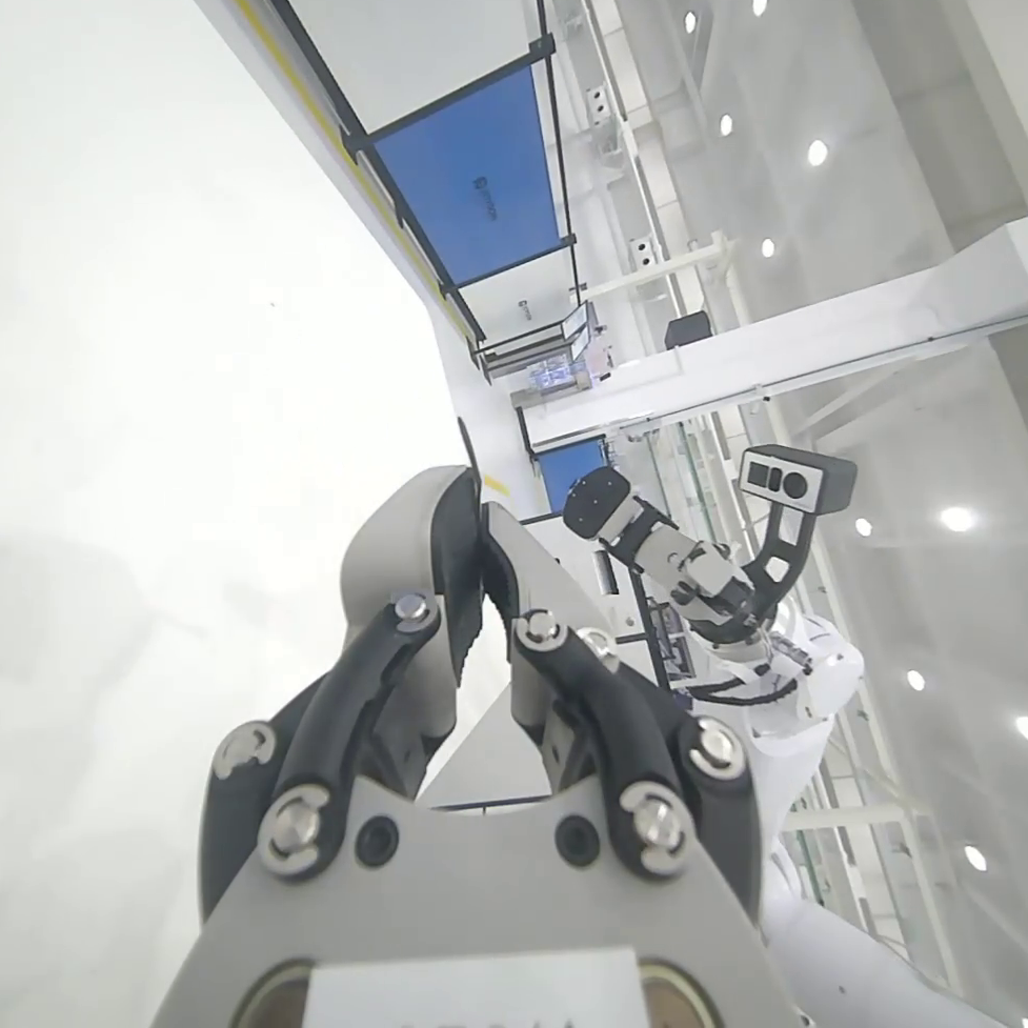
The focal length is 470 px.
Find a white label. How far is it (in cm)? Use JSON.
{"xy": [571, 987], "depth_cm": 4.9}
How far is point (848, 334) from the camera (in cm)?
300.9
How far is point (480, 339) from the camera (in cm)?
376.0
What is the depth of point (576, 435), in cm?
382.9
